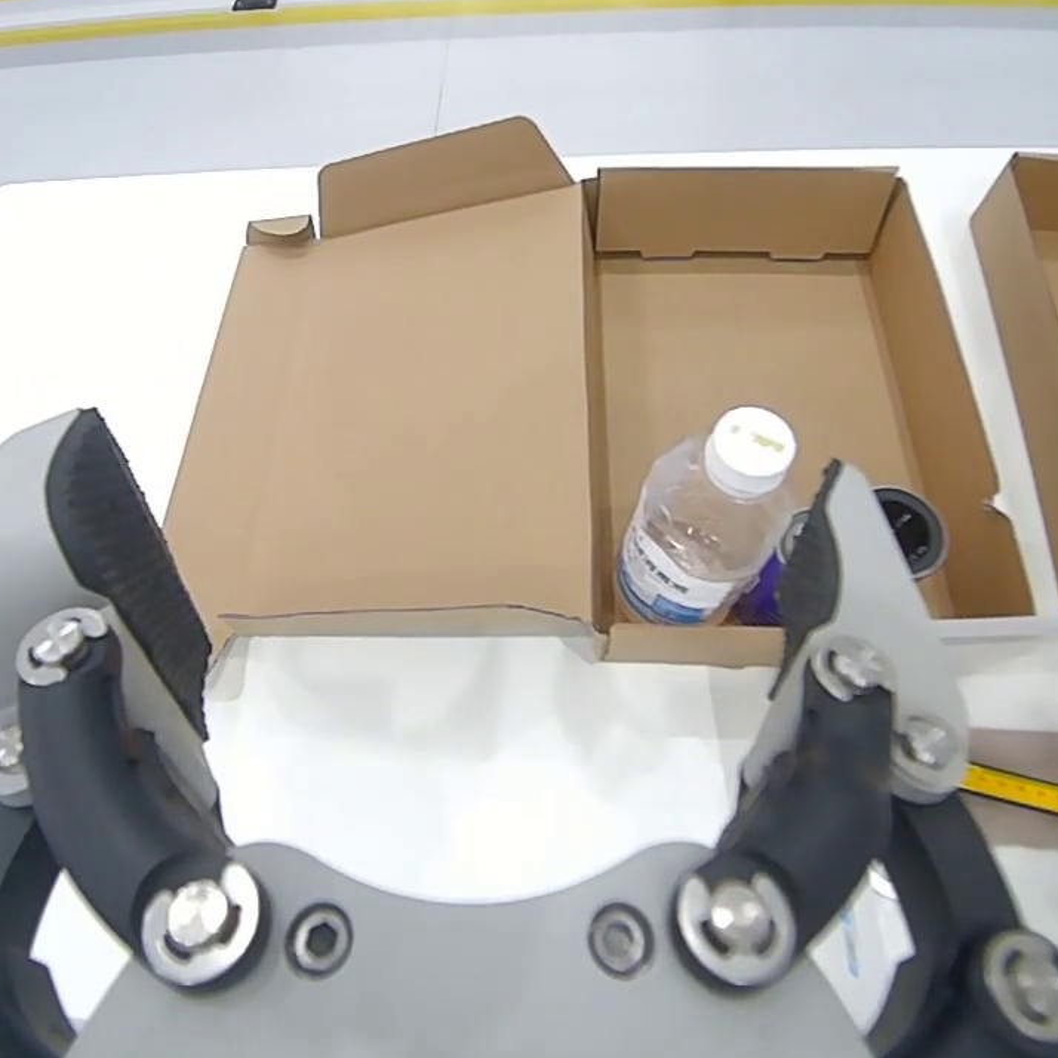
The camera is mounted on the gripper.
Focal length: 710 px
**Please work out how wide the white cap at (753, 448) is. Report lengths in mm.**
Approximately 31 mm.

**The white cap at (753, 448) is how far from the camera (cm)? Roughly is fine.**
Its depth is about 26 cm.

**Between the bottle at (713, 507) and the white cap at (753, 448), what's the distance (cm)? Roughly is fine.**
~3 cm

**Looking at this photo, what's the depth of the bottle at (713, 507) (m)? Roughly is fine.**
Roughly 0.28 m from the viewpoint.

